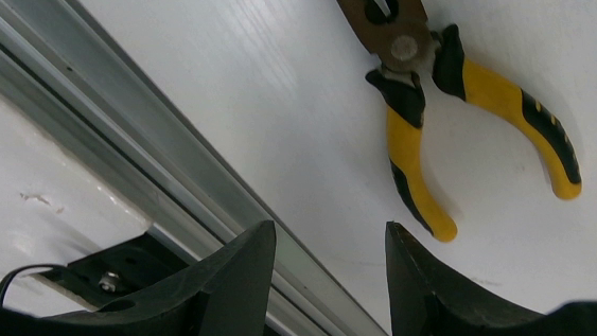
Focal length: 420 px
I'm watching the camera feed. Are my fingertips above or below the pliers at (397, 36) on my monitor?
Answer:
below
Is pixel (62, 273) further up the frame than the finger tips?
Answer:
no
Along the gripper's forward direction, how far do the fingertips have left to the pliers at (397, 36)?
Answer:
42 mm
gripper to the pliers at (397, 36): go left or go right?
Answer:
right
